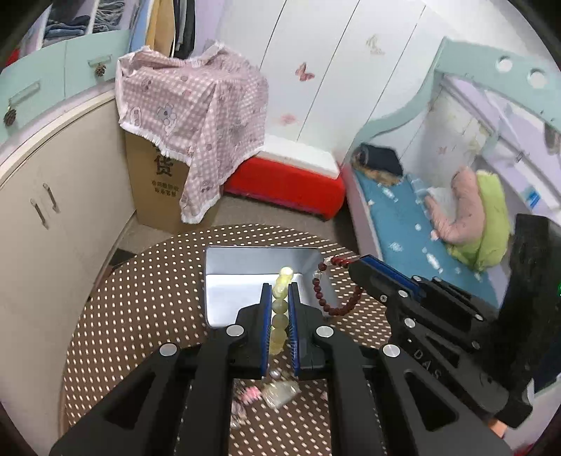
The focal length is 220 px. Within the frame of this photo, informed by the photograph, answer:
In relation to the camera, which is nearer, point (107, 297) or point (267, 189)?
point (107, 297)

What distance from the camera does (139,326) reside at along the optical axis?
0.204 m

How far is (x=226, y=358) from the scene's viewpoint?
0.198ft

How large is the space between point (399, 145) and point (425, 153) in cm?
26.4

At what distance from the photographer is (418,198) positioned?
53.91 inches

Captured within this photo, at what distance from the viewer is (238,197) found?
1.473m

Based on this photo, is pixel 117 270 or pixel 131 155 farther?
pixel 131 155

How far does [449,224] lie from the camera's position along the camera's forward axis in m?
1.077

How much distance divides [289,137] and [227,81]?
2.843 ft

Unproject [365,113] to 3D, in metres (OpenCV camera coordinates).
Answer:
(0.579, -0.836, 1.237)

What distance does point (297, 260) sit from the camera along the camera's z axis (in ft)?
0.943

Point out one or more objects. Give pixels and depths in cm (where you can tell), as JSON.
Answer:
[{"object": "grey metal tin", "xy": [224, 281], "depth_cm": 28.0}, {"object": "pale green bead bracelet", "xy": [279, 309]}]

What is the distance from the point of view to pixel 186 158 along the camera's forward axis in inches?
27.06

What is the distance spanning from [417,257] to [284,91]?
1256 millimetres

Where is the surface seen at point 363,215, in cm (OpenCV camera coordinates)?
(44.0, -10.3, 110.4)

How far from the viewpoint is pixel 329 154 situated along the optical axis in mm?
1455

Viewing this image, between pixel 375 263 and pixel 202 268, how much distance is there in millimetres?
226

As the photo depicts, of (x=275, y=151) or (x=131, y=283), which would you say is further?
(x=275, y=151)
